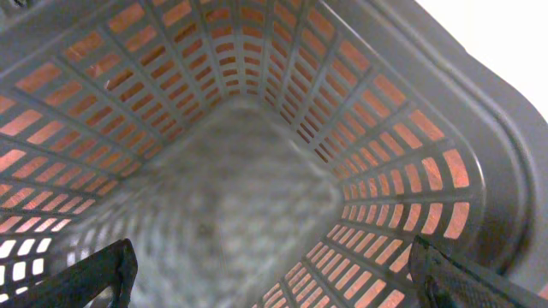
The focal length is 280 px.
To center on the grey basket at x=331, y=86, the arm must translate right.
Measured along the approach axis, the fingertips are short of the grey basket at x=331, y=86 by 0.17 metres.
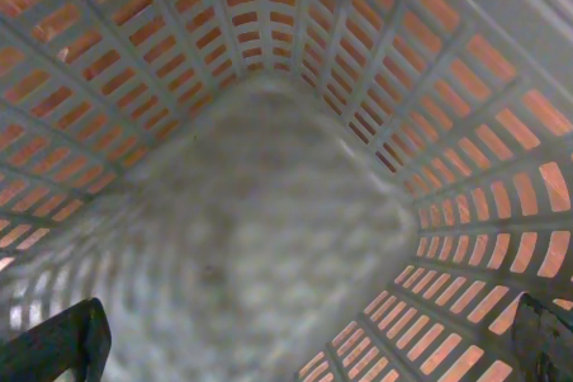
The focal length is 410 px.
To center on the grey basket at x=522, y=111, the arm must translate right.
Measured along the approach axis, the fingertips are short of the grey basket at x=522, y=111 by 0.12 metres.
